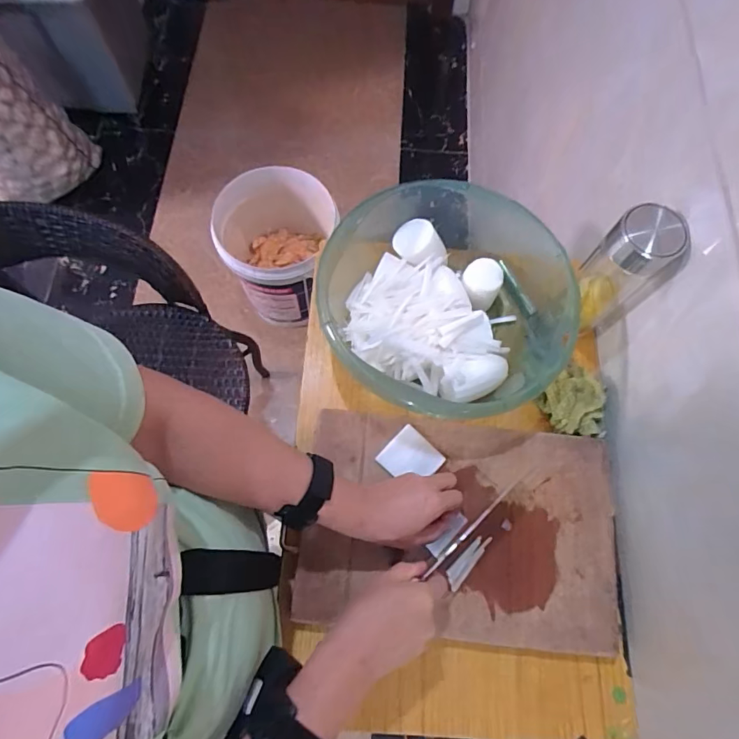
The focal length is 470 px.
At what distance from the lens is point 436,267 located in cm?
62.4

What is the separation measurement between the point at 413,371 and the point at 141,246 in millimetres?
617

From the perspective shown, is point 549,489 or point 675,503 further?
point 549,489

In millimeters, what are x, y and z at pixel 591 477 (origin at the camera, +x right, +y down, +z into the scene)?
(267, 130, 570)

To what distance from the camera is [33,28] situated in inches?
54.13

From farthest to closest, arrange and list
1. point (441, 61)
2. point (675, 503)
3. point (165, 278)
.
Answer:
point (441, 61), point (165, 278), point (675, 503)

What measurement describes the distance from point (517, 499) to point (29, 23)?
5.939 feet

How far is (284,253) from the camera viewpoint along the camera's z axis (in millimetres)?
1350

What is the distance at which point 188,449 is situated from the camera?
0.372 metres

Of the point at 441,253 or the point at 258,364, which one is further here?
the point at 258,364

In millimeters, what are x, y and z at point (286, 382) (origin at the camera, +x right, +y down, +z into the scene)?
(-244, 38, 1397)

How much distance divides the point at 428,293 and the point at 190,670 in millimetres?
453

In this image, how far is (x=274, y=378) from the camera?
1396mm

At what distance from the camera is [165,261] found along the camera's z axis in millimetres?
923

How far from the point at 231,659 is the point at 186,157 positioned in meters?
1.755

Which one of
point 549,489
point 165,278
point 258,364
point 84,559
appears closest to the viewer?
point 84,559

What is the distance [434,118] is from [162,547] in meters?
1.717

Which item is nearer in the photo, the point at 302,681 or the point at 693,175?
the point at 302,681

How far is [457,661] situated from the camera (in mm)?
545

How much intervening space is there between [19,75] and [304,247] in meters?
0.849

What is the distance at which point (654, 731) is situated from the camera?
0.482 metres

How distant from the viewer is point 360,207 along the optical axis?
0.598 m

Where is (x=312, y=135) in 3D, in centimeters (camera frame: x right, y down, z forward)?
(-20.2, -83.0, 168.5)
